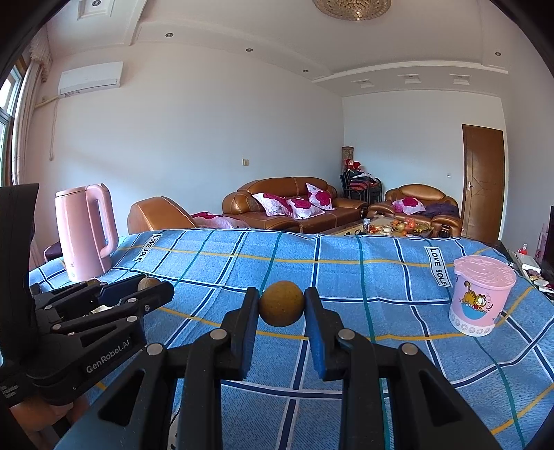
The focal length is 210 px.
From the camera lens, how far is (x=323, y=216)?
103.41 inches

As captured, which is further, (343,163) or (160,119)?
(343,163)

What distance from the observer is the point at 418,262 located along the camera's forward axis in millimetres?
318

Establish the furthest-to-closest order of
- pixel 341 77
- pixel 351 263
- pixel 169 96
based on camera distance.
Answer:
pixel 341 77 > pixel 169 96 > pixel 351 263

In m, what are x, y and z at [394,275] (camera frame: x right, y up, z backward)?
(0.187, -0.060, -0.305)

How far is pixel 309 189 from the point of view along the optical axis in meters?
3.090

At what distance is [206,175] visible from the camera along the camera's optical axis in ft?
7.898

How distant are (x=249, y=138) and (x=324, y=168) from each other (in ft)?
5.586

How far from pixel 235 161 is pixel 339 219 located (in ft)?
5.121

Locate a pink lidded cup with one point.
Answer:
(480, 296)

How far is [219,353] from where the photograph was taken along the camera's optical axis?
69 mm

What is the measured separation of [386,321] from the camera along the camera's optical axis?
0.232 metres

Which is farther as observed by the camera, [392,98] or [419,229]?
[392,98]

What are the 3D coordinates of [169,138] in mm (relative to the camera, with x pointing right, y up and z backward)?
(-1253, 1134, -1988)

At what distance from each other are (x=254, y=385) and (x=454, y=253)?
0.409 m

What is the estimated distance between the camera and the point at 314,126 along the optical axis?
3.492m

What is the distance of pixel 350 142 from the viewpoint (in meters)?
4.036

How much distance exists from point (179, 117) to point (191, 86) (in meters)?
0.469
